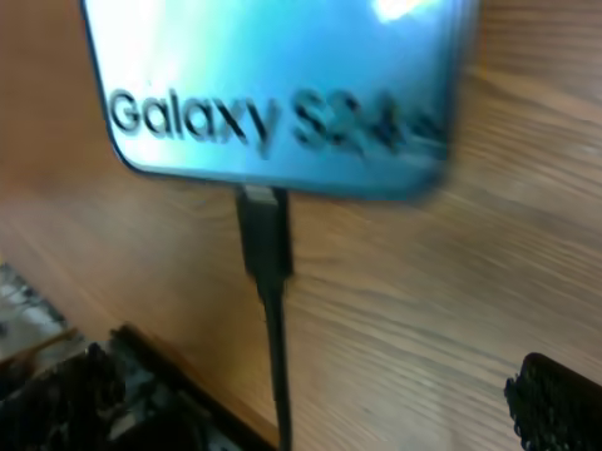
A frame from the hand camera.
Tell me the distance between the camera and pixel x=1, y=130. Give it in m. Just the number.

0.603

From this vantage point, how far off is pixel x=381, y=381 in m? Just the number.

0.320

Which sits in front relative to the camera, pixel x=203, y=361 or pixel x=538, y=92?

pixel x=538, y=92

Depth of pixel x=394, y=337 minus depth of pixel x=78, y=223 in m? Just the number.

-0.212

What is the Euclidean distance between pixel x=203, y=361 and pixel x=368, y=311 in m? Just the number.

0.200

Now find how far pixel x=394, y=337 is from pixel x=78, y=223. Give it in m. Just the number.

0.418

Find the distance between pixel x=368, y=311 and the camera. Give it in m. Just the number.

0.319

